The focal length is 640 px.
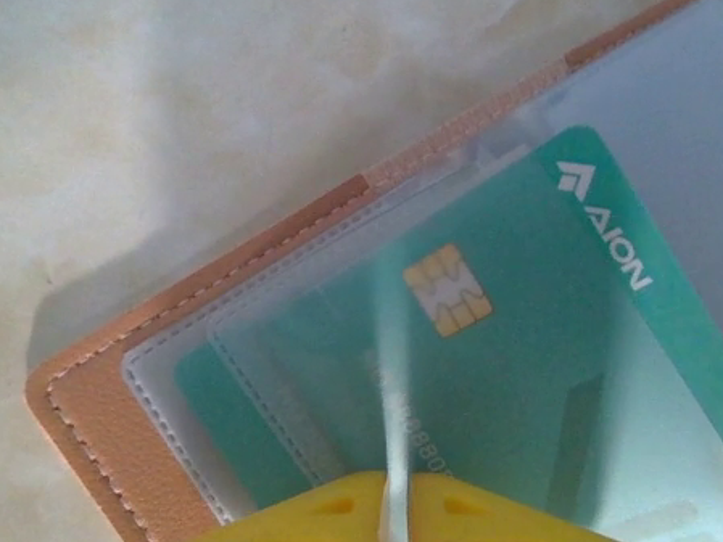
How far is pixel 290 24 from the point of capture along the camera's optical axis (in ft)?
0.344

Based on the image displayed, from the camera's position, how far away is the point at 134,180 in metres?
0.096

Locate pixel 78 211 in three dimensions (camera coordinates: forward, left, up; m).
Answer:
(0.093, 0.041, 0.009)

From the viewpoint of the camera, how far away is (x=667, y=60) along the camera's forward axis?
0.409 ft

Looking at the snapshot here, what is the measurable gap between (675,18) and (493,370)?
0.286ft

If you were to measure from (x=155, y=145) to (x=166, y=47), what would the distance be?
0.015 metres

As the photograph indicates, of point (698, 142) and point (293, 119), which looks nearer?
point (293, 119)

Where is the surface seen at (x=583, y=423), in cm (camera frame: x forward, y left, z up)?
(9.3, -3.3, -2.3)

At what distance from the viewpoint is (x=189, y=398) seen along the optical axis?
0.093 meters

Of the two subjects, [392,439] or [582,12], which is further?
[582,12]

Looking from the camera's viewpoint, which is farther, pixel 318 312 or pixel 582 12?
pixel 582 12

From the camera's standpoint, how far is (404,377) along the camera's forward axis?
0.308 ft

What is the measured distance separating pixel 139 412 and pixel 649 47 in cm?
11.5

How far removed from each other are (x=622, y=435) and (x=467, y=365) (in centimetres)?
2.6

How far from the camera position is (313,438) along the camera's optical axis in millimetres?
94

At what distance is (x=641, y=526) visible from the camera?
9.5 centimetres

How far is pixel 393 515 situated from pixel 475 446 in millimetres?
16

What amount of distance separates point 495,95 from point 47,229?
78mm

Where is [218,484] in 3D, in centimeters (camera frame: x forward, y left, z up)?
(9.3, 2.1, -3.1)

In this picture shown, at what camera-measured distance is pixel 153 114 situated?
3.82 inches

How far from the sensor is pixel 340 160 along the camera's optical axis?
106 millimetres
